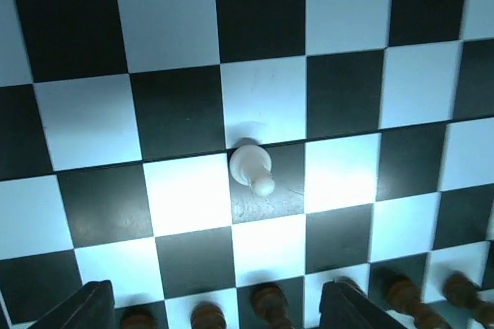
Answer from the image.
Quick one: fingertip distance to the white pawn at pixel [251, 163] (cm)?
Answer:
6 cm
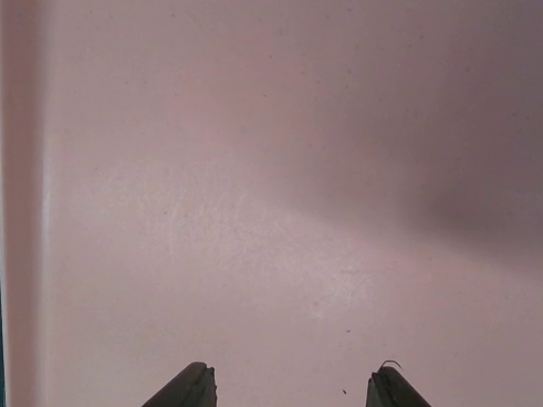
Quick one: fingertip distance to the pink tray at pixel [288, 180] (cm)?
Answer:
6 cm
